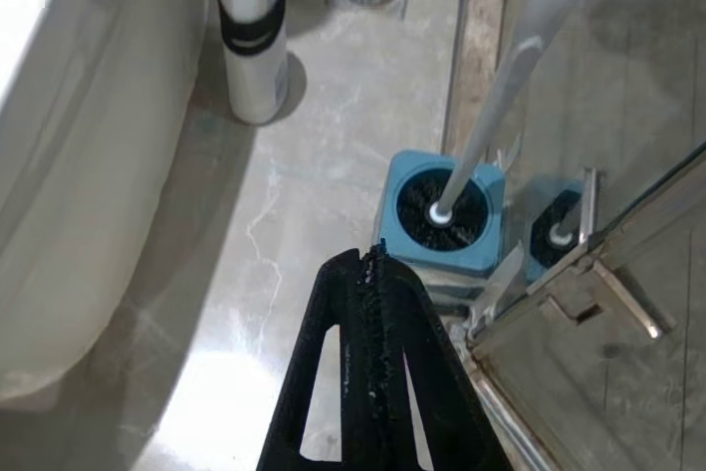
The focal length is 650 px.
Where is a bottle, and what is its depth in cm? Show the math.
Pixel: (257, 45)
Endpoints: (221, 34), (285, 32)
Apparent span = sqrt((285 - 221)^2 + (34 - 32)^2) = 64 px
Actual span: about 6.2 cm
Depth = focal length * actual span / apparent span = 650 * 6.2 / 64 = 63.0 cm
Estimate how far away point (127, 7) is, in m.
0.455
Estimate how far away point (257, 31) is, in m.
0.621
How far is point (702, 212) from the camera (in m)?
0.292
